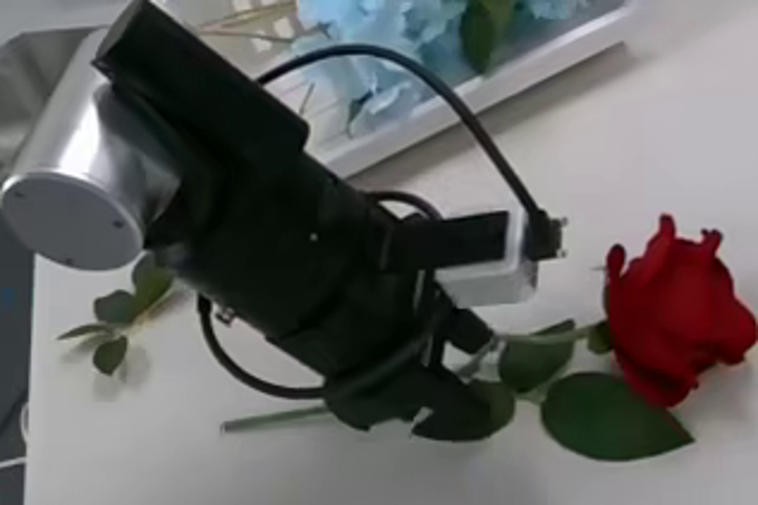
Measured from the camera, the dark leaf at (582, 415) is 493 mm away.
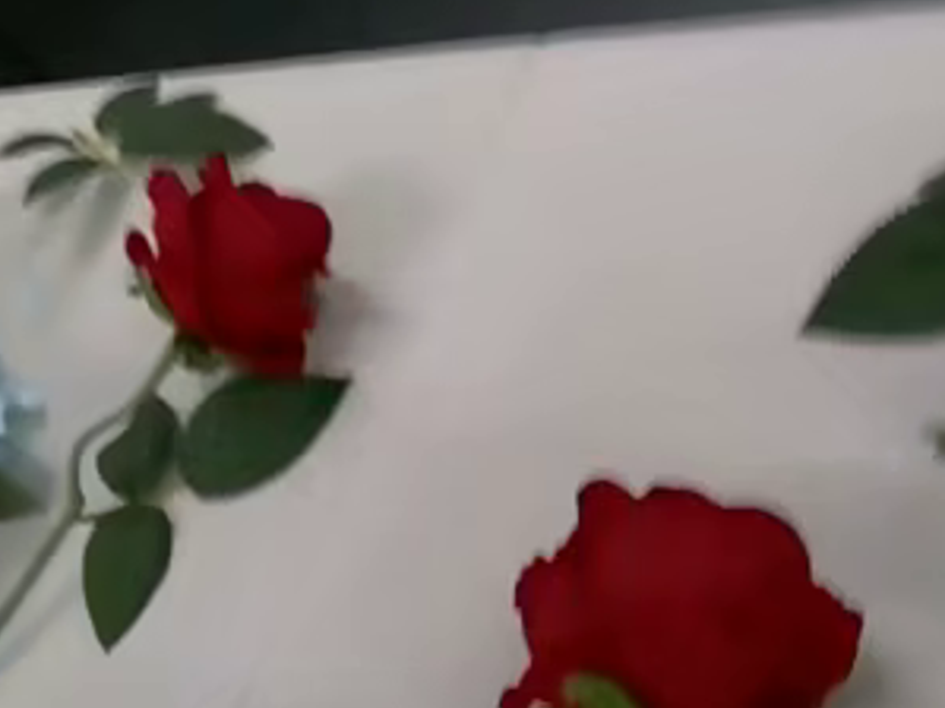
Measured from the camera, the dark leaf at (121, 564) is 490 mm away.
